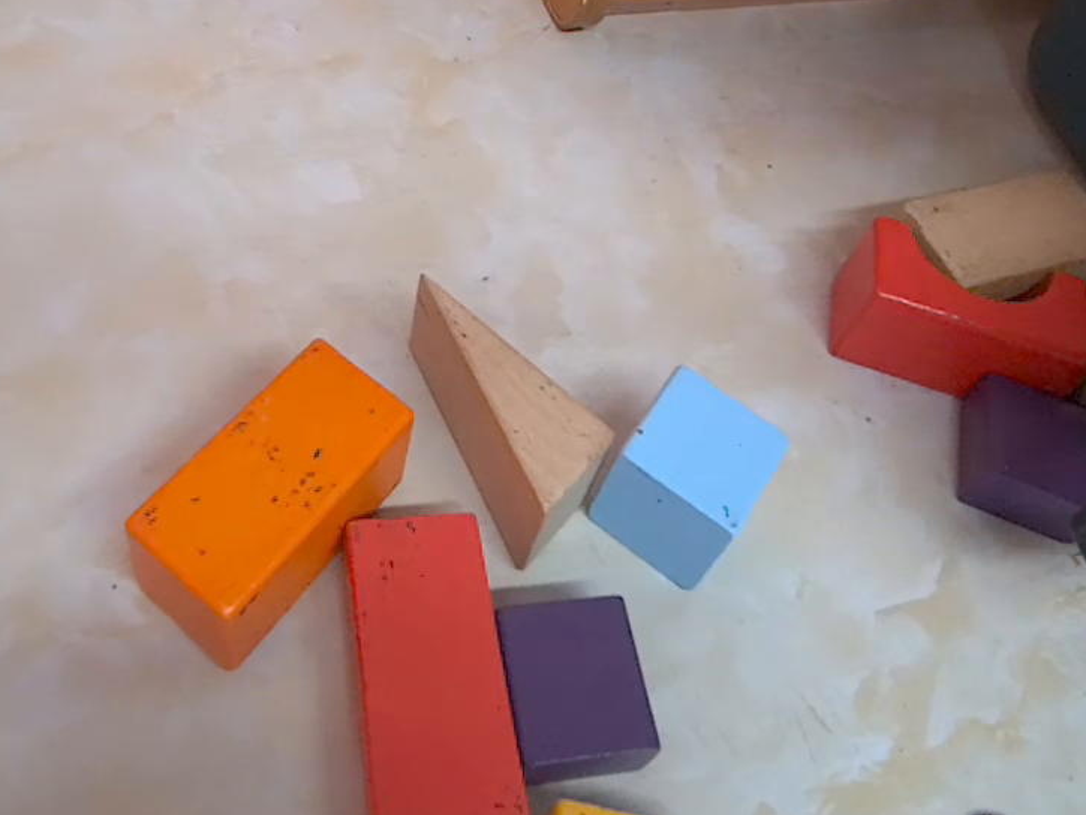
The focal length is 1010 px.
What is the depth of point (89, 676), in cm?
20.9
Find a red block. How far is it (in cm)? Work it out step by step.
Location: (436, 706)
Edge pixels: (361, 687), (503, 674)
Apparent span = sqrt((503 - 361)^2 + (687 - 674)^2) = 143 px
True span ≈ 2.9 cm
Distance = focal length * true span / apparent span = 1010 * 2.9 / 143 = 20.5 cm
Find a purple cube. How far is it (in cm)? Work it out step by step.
Location: (586, 731)
Edge pixels: (509, 699), (642, 675)
Apparent span = sqrt((642 - 509)^2 + (699 - 675)^2) = 135 px
True span ≈ 2.8 cm
Distance = focal length * true span / apparent span = 1010 * 2.8 / 135 = 20.9 cm
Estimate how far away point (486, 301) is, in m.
0.280
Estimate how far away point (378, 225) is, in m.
0.292
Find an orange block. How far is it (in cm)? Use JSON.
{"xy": [237, 531], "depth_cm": 20.1}
